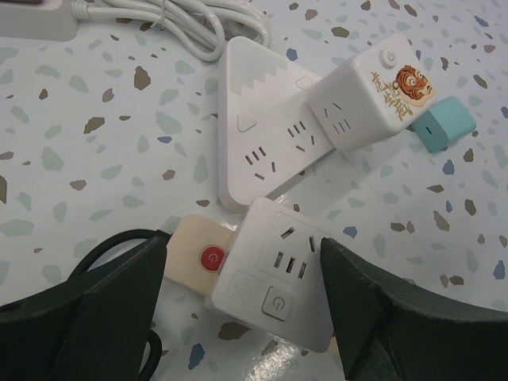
Input: Left or right: which way must the jaws travel to line up with the white square adapter near 268,287?
Output: right
Input: Please say distance from gripper finger tip until the white triangular power strip near 272,136. Use centimeters. A rough figure will do.
Output: 11
Input: My fingers vs the small teal block near 448,121: how far apart, left to right? Use centimeters. A rough figure will do.
Output: right 19
Input: Would the small teal block near 448,121 remain out ahead of the end effector after it moves 6.8 cm forward? (Y/N)
Output: Y
